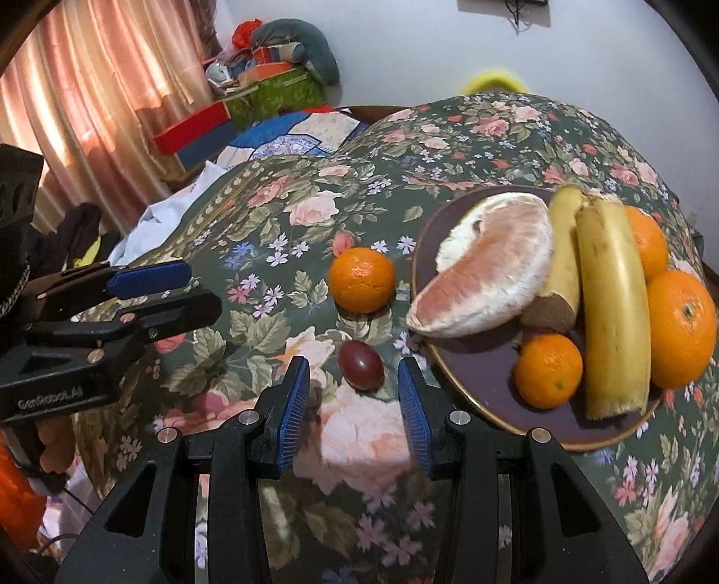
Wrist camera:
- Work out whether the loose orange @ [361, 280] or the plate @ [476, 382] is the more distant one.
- the loose orange
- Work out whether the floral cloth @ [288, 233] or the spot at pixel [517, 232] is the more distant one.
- the floral cloth @ [288, 233]
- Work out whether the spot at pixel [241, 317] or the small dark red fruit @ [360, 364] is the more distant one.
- the spot at pixel [241, 317]
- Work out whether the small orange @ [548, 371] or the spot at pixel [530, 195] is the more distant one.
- the spot at pixel [530, 195]
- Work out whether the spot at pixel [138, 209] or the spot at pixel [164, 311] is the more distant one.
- the spot at pixel [138, 209]
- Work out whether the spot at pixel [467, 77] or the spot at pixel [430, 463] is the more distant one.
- the spot at pixel [467, 77]
